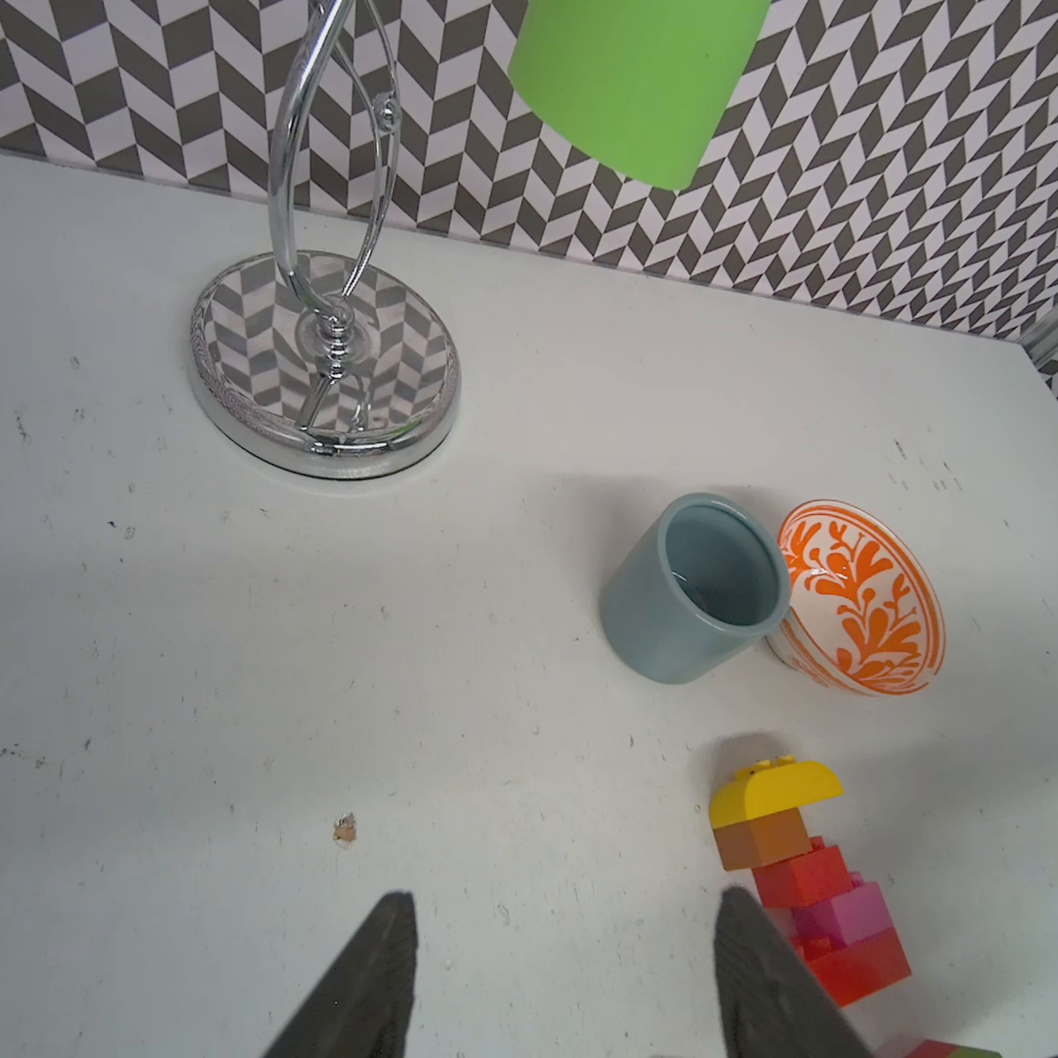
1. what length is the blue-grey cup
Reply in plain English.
9.8 cm.
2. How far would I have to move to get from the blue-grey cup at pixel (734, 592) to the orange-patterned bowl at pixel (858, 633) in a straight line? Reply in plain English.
approx 11.4 cm
